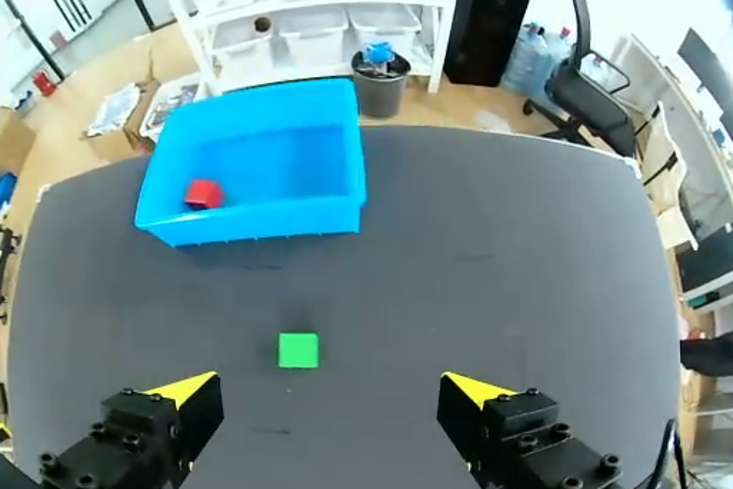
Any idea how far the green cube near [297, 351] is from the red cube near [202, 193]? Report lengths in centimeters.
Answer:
19 centimeters
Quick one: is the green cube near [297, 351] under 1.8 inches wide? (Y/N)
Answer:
Y
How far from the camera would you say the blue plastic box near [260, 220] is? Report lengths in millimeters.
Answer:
265 millimeters
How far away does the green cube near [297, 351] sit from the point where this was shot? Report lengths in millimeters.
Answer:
243 millimeters
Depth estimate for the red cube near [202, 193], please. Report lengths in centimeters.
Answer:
29 centimeters
